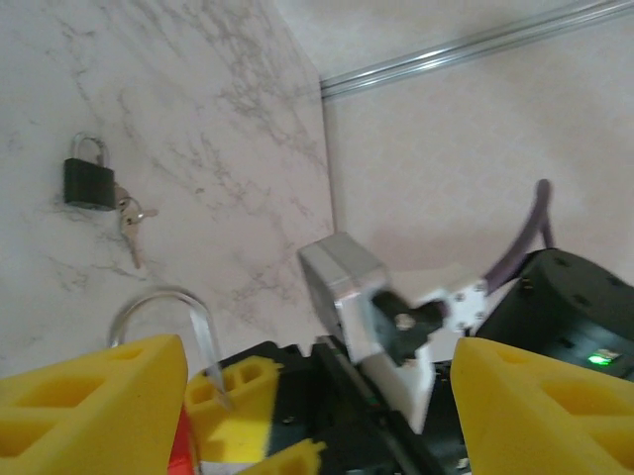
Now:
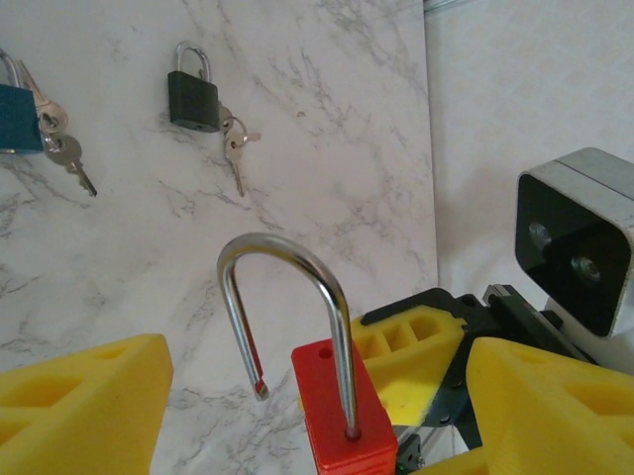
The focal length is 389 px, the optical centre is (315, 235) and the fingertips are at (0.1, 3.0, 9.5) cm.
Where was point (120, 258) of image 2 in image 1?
[2, 335]
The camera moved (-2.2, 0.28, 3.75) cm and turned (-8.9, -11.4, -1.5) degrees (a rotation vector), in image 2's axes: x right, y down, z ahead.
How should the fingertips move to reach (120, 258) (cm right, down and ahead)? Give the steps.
In image 1: (2, 335)
Lens distortion: small
Without the rotation = (2, 335) rotated by (8.9, 11.4, 1.5) degrees = (117, 258)
Parallax in x = 117 - 120 = -3 px, too small to triangulate
Estimated depth ~ 19.0 cm
Right of the camera = (x - centre x) * depth / focal length = (120 - 315) * 19.0 / 389 = -9.5 cm
Down from the camera = (y - centre y) * depth / focal length = (258 - 235) * 19.0 / 389 = 1.1 cm
Offset = (right, down, depth) - fingertips = (-9.5, 1.1, 19.0) - (0.1, 3.0, 9.5) = (-9.6, -1.9, 9.5) cm
Would closing now pinch that exact spot? no
